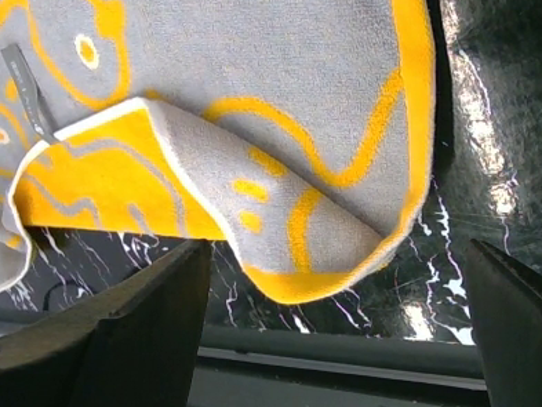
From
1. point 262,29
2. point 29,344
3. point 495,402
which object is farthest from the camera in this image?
point 262,29

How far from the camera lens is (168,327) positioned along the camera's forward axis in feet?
0.389

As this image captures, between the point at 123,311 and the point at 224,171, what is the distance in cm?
16.9

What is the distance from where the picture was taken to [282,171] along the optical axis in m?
0.254

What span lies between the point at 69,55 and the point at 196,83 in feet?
0.318

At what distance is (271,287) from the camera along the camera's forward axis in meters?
0.258

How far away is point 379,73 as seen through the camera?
0.677 ft

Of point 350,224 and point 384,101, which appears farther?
point 350,224

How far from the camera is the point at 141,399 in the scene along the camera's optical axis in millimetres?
103

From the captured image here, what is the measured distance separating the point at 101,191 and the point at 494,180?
257 mm

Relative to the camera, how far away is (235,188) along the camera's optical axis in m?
0.264

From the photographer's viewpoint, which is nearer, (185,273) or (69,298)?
(185,273)

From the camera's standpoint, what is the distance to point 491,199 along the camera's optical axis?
20.6cm

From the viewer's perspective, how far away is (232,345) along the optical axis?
392 millimetres

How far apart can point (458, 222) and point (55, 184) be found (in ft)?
0.948

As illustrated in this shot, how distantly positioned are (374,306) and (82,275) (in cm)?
28.8

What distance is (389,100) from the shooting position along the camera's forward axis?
20.9 cm

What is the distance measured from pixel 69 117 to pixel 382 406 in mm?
261

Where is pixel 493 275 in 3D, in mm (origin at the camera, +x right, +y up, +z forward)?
(50, -16, 117)

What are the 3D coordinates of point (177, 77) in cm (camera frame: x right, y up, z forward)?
(-4.6, 6.3, 27.6)

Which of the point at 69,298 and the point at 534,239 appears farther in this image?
the point at 69,298

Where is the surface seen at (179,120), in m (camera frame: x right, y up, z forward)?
(-0.044, 0.041, 0.270)

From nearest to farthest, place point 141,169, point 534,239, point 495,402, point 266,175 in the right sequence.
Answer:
1. point 495,402
2. point 534,239
3. point 266,175
4. point 141,169
